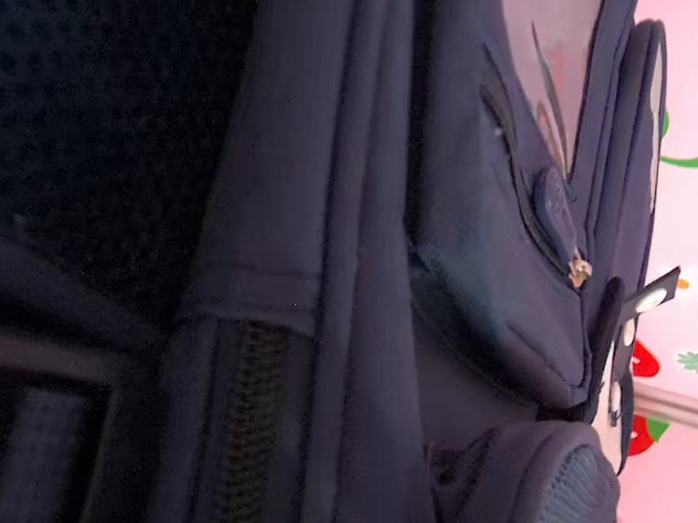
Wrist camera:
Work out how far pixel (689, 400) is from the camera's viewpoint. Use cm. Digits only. 77.5
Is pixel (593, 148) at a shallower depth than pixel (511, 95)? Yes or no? No.
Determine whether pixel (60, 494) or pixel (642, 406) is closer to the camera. pixel (60, 494)
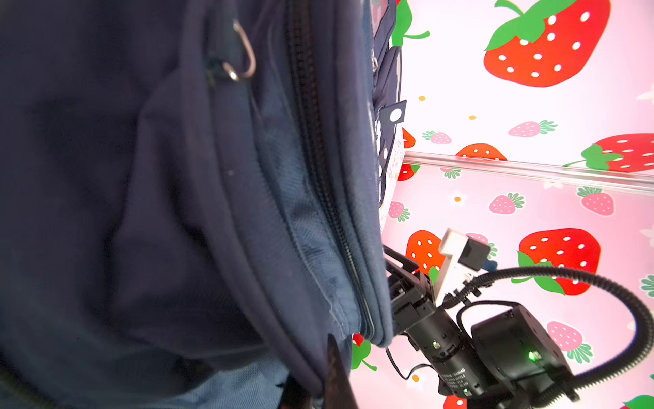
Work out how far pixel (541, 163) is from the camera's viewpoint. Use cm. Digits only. 70.2
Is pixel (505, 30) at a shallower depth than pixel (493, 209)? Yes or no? Yes.
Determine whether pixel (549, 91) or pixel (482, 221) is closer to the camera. pixel (549, 91)
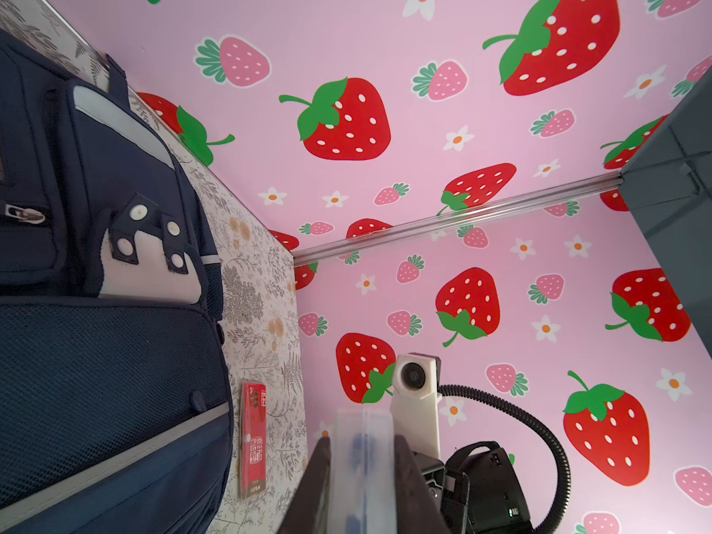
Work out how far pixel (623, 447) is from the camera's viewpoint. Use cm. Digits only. 61.9
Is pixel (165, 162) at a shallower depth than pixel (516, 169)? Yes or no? Yes.
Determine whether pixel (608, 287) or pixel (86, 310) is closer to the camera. pixel (86, 310)
